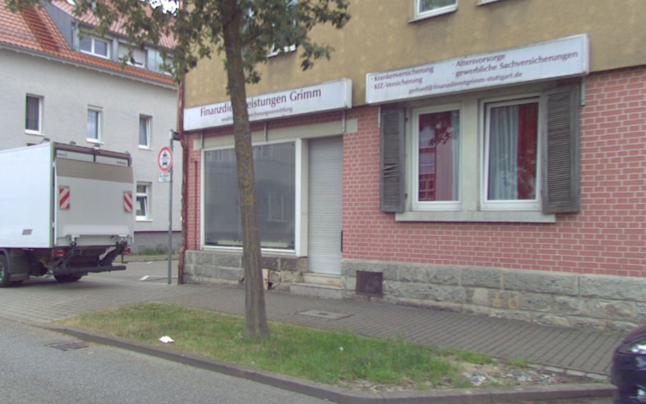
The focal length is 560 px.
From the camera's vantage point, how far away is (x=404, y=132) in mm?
9563

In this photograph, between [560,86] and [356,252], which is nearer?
[560,86]

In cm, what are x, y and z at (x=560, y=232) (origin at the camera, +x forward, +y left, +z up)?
(828, -326, -42)

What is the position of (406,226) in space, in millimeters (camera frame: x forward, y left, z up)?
(9634, -1372, -397)

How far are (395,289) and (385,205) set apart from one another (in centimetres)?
138

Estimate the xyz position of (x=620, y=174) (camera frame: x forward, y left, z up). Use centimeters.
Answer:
(791, -387, 35)

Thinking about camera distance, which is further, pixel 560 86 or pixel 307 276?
pixel 307 276

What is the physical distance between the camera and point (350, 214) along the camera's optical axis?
10.2 m

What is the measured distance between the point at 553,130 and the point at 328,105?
12.2 feet

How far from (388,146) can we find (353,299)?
2.68m

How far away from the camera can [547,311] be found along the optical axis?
27.2ft

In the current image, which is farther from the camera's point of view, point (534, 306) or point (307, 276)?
point (307, 276)

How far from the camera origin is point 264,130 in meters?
11.5

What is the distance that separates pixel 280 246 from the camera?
1139 centimetres

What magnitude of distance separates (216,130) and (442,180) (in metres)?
5.15

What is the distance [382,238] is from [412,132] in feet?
5.92

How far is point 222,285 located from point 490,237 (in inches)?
226

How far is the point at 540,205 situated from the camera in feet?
28.1

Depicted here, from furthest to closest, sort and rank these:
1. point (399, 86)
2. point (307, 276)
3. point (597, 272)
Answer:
1. point (307, 276)
2. point (399, 86)
3. point (597, 272)

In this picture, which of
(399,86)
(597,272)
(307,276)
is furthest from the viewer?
(307,276)

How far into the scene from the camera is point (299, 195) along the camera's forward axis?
10743 millimetres

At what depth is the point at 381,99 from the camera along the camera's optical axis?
9.55 m

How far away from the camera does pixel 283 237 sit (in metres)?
11.2
